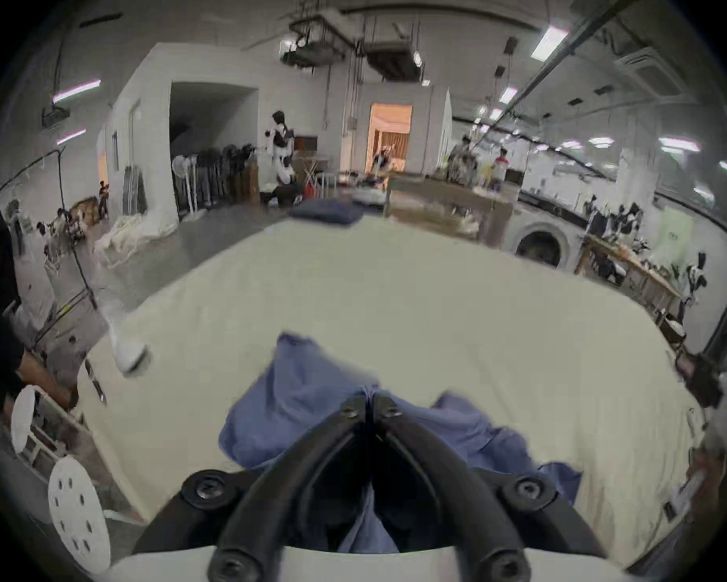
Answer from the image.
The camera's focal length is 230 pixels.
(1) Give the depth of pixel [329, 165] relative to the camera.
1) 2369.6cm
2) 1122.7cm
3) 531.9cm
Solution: 3)
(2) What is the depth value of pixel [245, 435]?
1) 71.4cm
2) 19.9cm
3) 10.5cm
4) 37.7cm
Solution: 2)
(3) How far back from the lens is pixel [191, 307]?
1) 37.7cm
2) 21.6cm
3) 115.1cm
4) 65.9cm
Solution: 1)
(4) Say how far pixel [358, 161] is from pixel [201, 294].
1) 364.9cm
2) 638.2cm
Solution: 2)
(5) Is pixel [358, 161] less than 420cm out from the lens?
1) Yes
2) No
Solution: 2)
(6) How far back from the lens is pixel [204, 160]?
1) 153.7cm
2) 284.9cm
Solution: 2)
